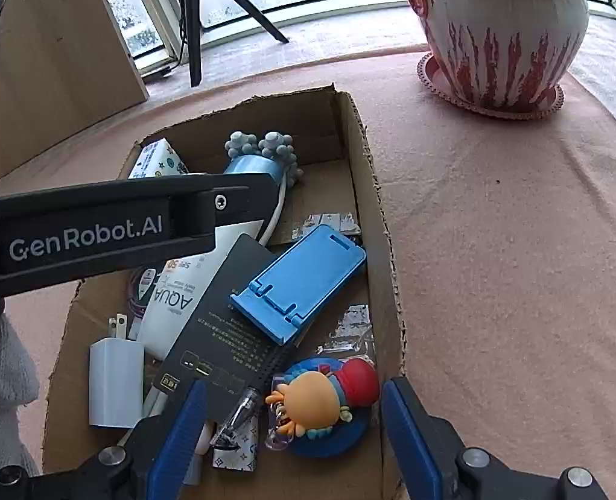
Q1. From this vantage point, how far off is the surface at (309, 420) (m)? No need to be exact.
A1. about 0.14 metres

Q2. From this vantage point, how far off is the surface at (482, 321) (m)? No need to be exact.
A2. about 0.19 metres

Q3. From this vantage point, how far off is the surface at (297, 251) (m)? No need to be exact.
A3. about 0.21 metres

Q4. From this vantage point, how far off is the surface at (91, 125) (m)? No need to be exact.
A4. about 0.48 metres

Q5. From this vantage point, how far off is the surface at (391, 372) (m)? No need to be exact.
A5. about 0.14 metres

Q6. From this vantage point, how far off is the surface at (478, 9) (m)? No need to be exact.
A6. about 0.21 metres

